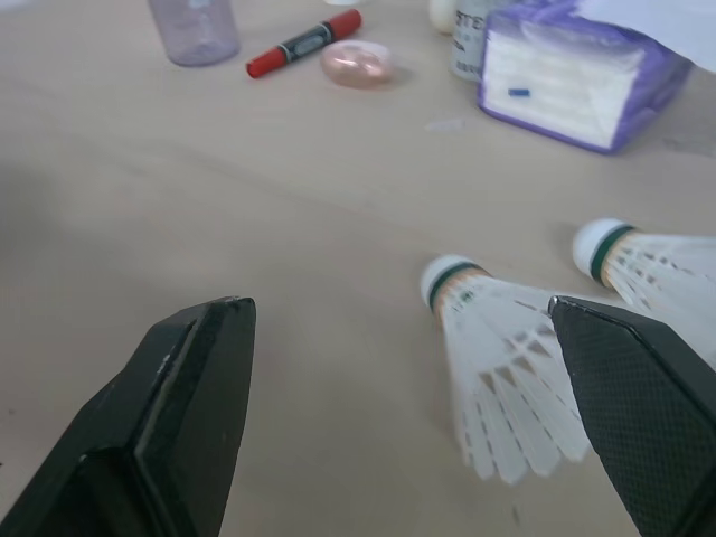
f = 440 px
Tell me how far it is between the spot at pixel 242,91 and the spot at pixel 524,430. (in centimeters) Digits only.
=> 31.6
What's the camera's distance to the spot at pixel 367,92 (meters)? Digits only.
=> 0.322
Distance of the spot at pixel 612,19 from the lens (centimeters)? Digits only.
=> 20.8
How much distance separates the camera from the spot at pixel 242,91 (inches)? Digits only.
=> 13.4
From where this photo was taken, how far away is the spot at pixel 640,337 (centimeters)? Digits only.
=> 7.2
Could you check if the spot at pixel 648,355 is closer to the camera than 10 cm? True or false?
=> True
